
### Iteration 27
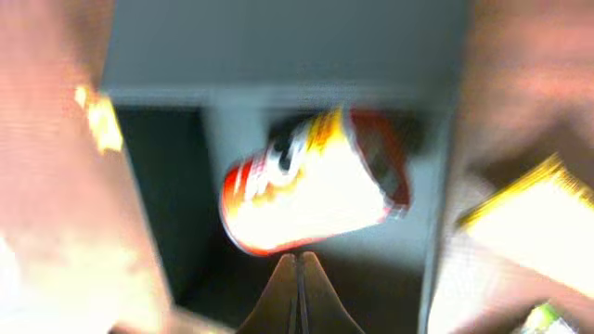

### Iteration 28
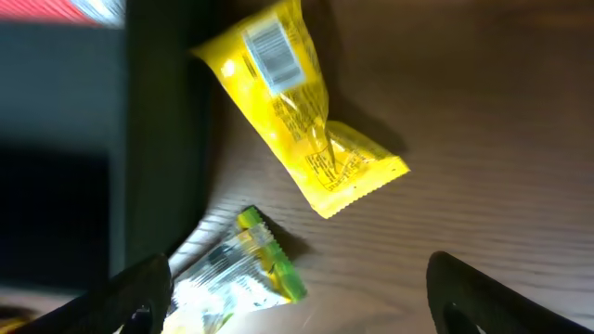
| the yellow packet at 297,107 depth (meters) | 0.14 |
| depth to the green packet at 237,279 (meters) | 0.16 |
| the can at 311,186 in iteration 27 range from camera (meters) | 0.15 |
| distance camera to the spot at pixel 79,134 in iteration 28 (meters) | 0.17 |
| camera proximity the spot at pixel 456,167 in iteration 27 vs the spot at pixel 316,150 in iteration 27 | spot at pixel 316,150 in iteration 27 |
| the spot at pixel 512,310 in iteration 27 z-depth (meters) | 0.20 |
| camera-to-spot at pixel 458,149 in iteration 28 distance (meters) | 0.17 |
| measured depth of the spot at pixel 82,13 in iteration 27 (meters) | 0.28 |
